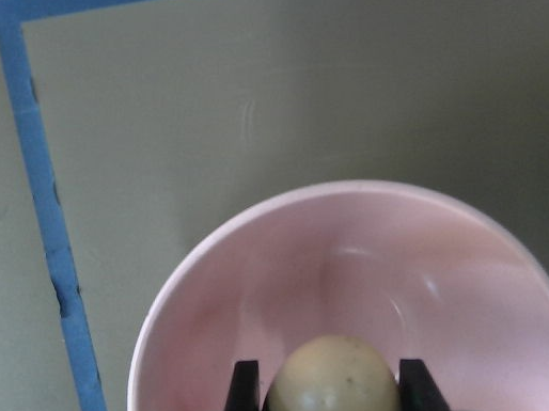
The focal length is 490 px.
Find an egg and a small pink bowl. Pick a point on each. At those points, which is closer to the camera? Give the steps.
Egg: pixel (333, 402), depth ≈ 13.5 cm
Small pink bowl: pixel (397, 266), depth ≈ 18.4 cm
Compare the depths: 13.5 < 18.4
Answer: egg
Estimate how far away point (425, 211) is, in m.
0.15
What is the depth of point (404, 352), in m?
0.19
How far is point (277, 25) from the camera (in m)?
0.19
